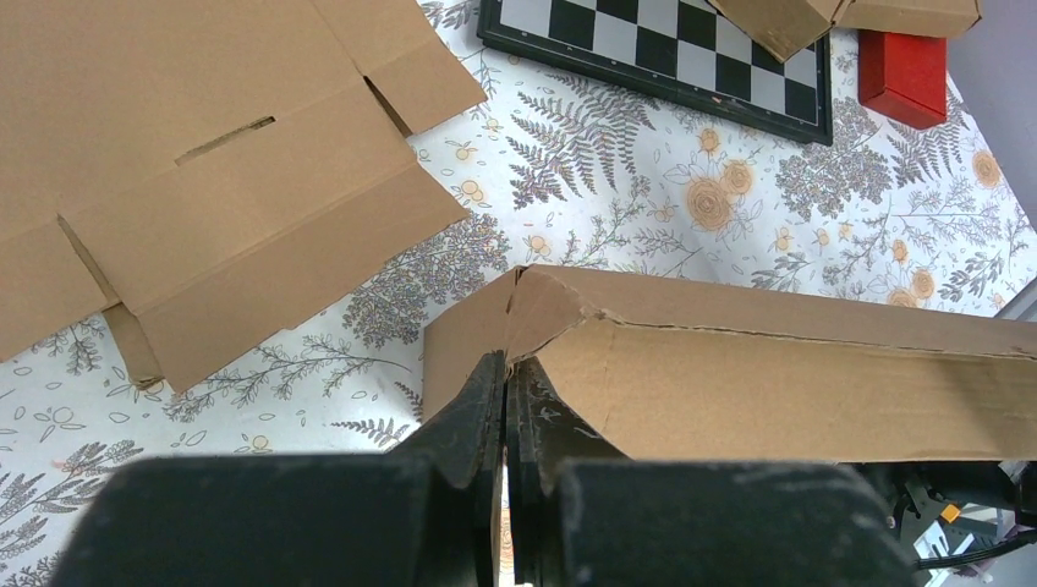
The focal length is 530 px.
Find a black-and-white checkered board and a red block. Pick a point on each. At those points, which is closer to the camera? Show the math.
Black-and-white checkered board: pixel (657, 45), depth ≈ 40.4 cm
Red block: pixel (901, 88), depth ≈ 48.5 cm
Comparison: 40.4 < 48.5
Answer: black-and-white checkered board
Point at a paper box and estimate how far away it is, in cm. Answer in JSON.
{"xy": [783, 23], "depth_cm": 41.5}
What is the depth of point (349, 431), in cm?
30.9
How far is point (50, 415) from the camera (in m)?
0.265
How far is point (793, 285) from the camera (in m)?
0.436
